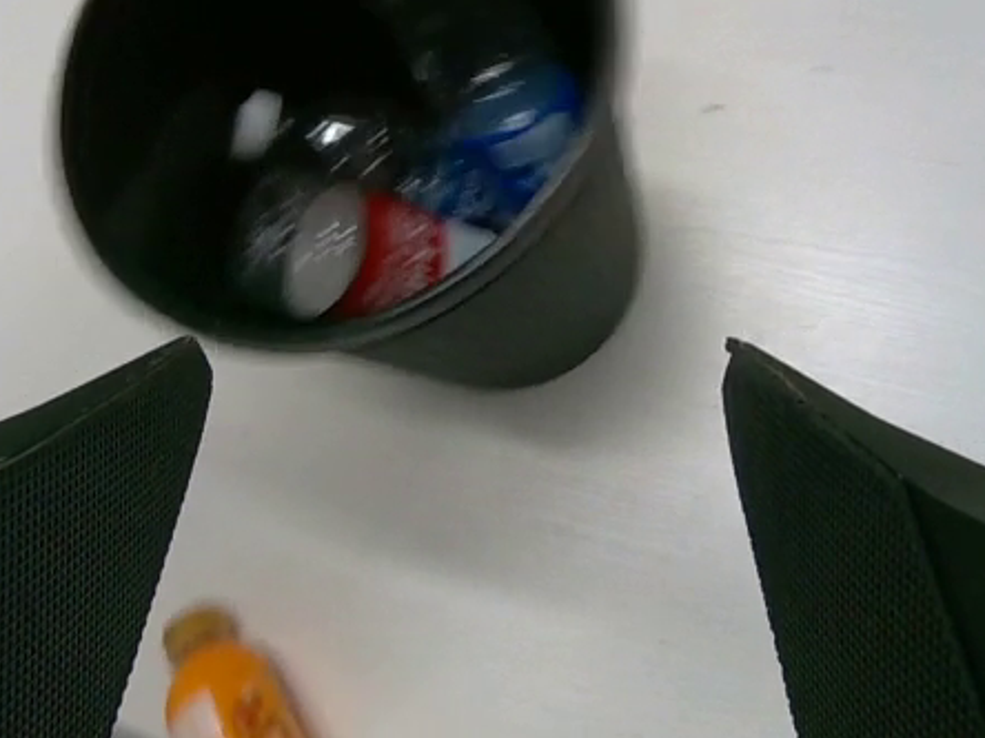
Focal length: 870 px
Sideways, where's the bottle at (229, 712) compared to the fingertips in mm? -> Left: 141 mm.
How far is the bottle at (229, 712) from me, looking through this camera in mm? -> About 469 mm.
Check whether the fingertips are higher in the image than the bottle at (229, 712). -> Yes.
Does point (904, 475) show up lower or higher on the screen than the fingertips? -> Lower.
